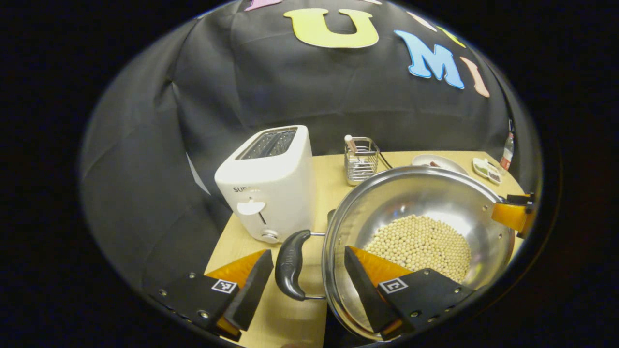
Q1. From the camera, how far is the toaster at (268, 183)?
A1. 17.3 centimetres.

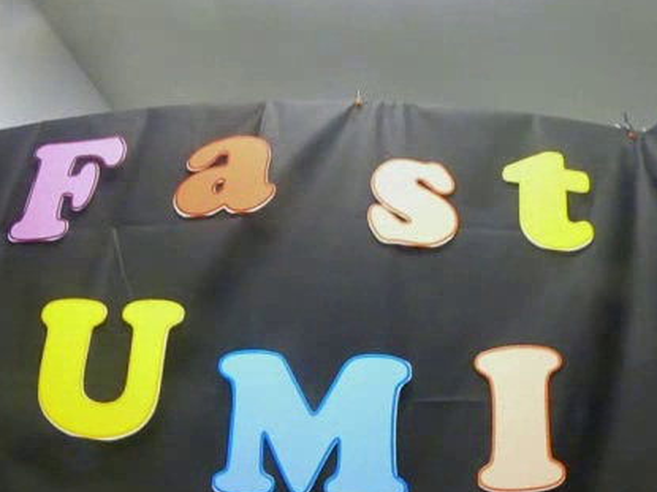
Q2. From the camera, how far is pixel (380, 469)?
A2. 80.7 centimetres.

